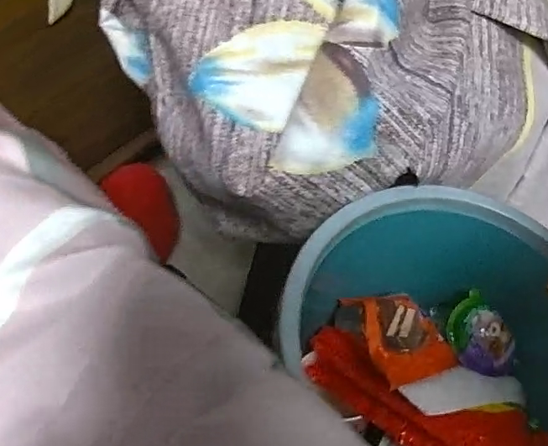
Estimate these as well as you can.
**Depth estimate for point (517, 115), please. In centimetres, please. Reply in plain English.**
Somewhere near 37.7 centimetres.

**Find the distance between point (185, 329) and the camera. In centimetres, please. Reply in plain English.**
Around 18.4 centimetres.

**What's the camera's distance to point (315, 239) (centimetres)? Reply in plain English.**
It's 30.4 centimetres away.

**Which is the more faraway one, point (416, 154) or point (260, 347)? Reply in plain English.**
Point (416, 154).

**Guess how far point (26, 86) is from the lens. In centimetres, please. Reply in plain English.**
About 51.1 centimetres from the camera.

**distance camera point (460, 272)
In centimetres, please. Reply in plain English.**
Close to 38.3 centimetres.

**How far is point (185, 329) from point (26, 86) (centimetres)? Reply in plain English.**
About 45.2 centimetres, straight-line.

